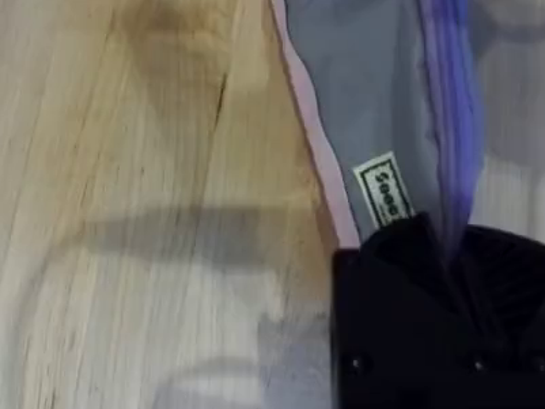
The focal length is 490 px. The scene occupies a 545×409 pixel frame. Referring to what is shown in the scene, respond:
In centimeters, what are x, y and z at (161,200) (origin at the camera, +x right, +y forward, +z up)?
(-5.8, 26.8, 0.2)

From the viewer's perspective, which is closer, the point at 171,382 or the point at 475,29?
the point at 171,382

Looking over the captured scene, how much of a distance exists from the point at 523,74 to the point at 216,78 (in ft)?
0.590

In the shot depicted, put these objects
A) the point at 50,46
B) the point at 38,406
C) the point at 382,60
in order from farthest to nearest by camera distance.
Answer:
the point at 50,46 > the point at 38,406 > the point at 382,60

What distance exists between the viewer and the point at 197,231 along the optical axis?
266mm

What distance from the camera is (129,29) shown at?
0.283 meters

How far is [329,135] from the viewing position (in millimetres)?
230

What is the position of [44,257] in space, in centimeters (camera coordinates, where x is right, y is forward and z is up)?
(-11.5, 26.4, -2.7)

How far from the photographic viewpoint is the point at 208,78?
0.279 m

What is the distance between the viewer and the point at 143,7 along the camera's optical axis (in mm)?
284

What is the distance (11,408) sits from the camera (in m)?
0.253

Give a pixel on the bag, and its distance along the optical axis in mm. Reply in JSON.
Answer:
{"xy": [381, 103], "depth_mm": 207}

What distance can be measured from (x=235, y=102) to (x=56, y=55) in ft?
0.325

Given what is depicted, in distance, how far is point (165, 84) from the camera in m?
0.278

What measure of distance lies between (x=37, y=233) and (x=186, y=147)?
0.283 feet

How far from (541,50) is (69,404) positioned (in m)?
0.324

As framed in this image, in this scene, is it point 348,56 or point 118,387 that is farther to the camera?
point 118,387

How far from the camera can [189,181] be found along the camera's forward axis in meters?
0.270
